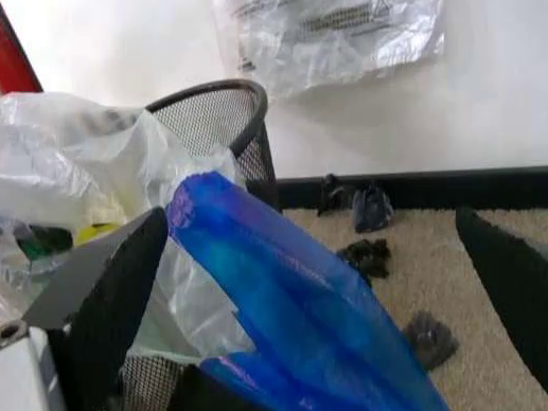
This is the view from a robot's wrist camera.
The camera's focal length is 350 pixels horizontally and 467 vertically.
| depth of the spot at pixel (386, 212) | 547 millimetres. |
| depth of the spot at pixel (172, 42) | 632 millimetres. |
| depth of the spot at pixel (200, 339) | 180 millimetres. |
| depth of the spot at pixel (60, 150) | 187 millimetres. |
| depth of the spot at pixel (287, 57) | 432 millimetres. |
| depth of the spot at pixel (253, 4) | 422 millimetres. |
